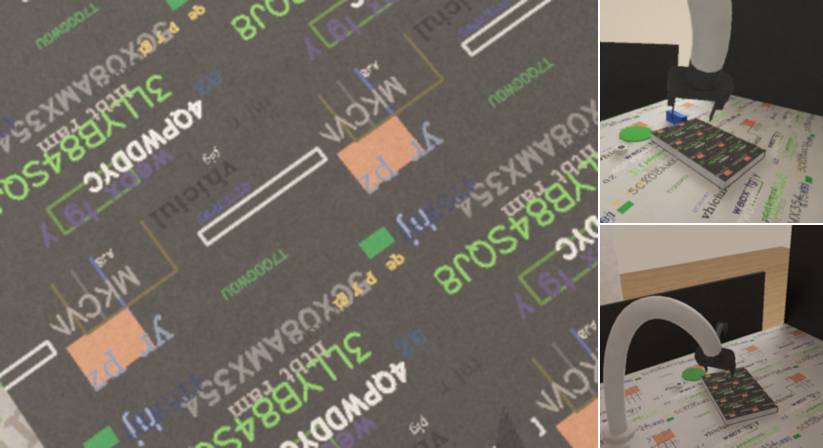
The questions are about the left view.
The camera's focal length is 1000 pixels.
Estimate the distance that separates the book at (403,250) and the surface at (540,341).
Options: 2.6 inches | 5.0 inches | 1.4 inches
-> 1.4 inches
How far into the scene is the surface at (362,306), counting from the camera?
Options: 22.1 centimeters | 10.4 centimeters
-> 22.1 centimeters
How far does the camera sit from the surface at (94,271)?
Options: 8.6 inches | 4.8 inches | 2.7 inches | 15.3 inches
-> 8.6 inches
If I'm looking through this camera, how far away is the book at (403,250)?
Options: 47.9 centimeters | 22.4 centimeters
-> 22.4 centimeters
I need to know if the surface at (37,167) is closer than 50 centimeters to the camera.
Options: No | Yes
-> Yes
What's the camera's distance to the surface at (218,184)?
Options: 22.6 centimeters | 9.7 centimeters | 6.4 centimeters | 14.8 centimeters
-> 22.6 centimeters
